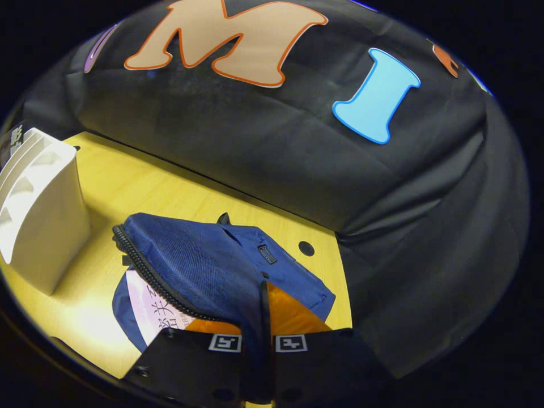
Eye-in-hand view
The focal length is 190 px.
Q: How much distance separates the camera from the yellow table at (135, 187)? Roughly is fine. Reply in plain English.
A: 357 millimeters, roughly.
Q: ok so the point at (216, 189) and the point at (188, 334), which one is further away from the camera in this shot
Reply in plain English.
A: The point at (216, 189), by depth.
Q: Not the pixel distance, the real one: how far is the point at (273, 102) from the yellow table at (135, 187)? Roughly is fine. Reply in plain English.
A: 391 millimeters or so.
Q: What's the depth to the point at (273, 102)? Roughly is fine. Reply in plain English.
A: 320 millimeters, roughly.
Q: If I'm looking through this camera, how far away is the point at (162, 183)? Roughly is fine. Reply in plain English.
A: Maybe 418 millimeters.
